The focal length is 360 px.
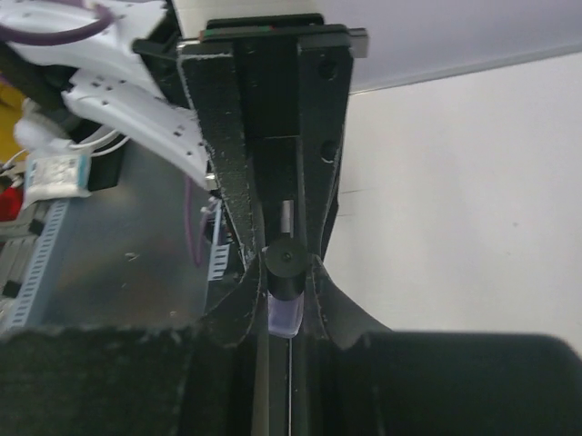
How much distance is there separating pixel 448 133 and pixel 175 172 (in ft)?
1.570

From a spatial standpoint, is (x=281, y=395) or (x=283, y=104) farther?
(x=281, y=395)

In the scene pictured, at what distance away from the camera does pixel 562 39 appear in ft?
2.062

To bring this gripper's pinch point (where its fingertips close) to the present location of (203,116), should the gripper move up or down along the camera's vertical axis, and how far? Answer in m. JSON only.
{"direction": "up", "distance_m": 0.061}

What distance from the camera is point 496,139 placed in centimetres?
53.0

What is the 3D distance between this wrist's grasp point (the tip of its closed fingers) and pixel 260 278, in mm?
36

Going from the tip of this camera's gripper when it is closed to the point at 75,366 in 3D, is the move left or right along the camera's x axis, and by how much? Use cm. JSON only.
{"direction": "left", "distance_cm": 1.9}

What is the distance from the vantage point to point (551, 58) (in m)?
0.576

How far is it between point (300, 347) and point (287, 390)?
0.054 meters

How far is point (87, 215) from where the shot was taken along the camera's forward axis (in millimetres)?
671

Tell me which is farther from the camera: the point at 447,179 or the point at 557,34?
the point at 557,34

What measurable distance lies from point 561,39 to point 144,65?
725mm

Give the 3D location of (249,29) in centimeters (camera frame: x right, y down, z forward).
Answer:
(-1.7, -7.6, 13.9)

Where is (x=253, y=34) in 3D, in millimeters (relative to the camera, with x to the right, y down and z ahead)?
(-15, -73, 137)

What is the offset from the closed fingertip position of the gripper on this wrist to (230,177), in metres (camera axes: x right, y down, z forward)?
(-0.025, -0.037, 0.004)

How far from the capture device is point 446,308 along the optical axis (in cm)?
44.0

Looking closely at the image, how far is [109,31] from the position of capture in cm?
28.3

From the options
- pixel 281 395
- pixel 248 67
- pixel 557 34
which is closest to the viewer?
pixel 248 67

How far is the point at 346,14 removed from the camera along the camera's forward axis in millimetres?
595

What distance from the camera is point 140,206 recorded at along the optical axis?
64.5cm

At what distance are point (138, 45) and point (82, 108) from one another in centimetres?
19.7

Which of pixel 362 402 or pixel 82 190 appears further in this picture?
pixel 82 190

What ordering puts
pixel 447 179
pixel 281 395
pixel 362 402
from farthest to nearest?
pixel 447 179 → pixel 281 395 → pixel 362 402

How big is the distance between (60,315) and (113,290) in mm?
100

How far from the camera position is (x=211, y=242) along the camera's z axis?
57.5 centimetres

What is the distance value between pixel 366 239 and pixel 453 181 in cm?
15.5

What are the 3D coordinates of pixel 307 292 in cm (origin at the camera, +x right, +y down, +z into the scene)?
(0.5, 2.0, 10.3)
